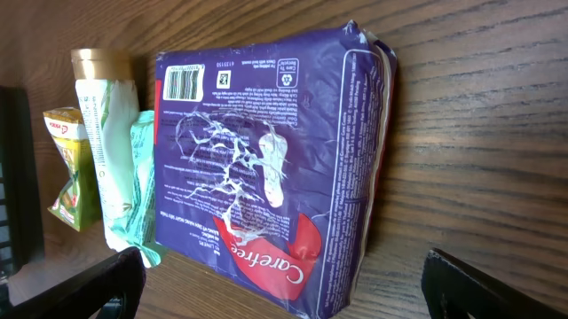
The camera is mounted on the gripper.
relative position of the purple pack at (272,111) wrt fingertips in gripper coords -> Reaching the purple pack means the fingers travel 0.1 inches to the left, 1.5 inches up and 1.8 inches forward.
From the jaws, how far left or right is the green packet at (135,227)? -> The horizontal offset in the image from the tool tip to the green packet at (135,227) is 4.7 inches to the left.
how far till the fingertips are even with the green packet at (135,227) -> In the pointing direction, the distance still to close between the jaws and the green packet at (135,227) is 4.5 inches.
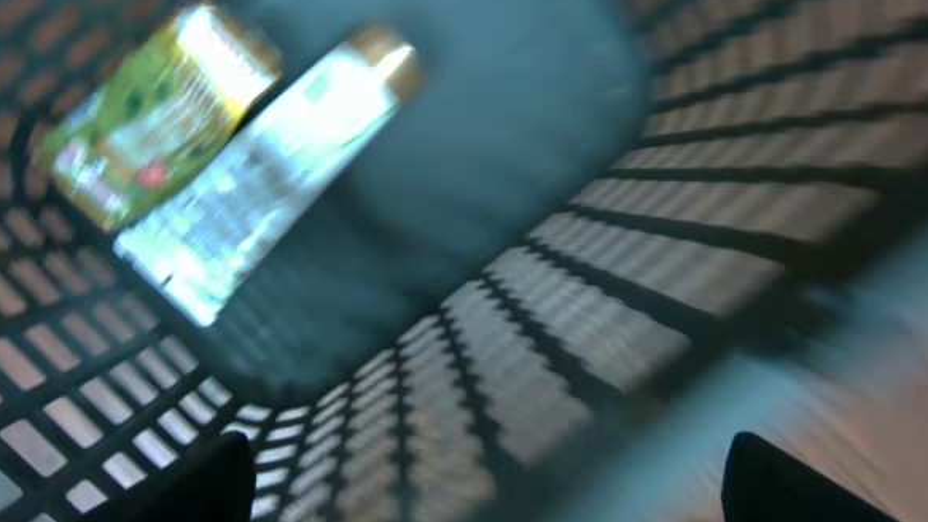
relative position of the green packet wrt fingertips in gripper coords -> Reaching the green packet means the fingers travel 7.3 inches to the left, 0.9 inches up and 8.9 inches forward.
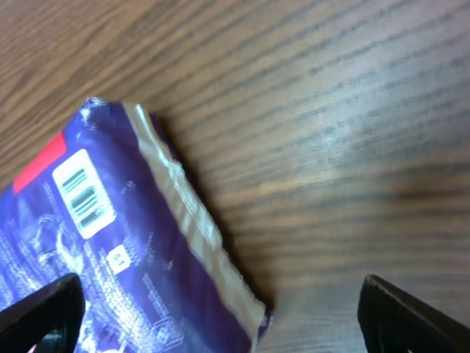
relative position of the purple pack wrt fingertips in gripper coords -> Reaching the purple pack means the fingers travel 1.9 inches to the left, 0.1 inches up and 1.5 inches forward.
